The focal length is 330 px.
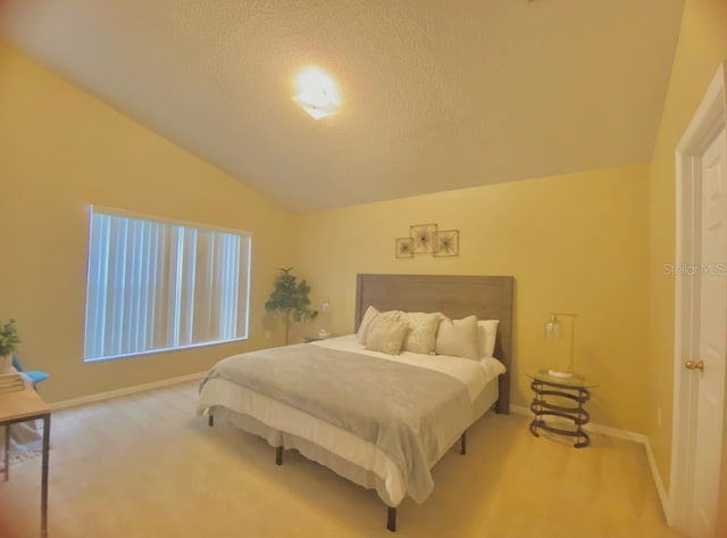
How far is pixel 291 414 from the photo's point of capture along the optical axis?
221 cm

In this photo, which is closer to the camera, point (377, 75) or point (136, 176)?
point (377, 75)

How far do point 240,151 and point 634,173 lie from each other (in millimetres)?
4034

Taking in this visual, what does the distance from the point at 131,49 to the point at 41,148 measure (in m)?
1.33

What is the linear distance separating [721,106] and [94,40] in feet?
13.4

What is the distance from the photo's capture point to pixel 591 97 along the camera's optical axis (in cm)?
233

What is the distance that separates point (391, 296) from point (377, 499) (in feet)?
8.19

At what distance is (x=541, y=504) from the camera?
1.92 m

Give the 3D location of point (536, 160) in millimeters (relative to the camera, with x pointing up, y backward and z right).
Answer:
(1023, -3090, 1642)

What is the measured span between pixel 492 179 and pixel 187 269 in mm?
3824

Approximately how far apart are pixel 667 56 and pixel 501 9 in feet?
3.44

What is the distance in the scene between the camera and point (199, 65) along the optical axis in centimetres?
274

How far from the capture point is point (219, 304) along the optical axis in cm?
457

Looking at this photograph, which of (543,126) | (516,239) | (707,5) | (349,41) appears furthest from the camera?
(516,239)

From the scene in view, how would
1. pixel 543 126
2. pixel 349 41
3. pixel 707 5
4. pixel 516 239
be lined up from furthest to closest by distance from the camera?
pixel 516 239 → pixel 543 126 → pixel 349 41 → pixel 707 5

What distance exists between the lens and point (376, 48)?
7.47ft

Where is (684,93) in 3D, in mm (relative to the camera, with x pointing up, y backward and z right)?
(931, -1734, 1708)

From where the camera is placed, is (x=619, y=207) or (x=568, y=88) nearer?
(x=568, y=88)

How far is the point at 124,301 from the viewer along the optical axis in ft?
11.9

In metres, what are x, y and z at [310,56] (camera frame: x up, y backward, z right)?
(1.59, -2.44, -0.40)

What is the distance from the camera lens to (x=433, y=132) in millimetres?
2992

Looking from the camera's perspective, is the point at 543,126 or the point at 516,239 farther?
the point at 516,239

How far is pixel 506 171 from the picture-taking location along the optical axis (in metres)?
3.32
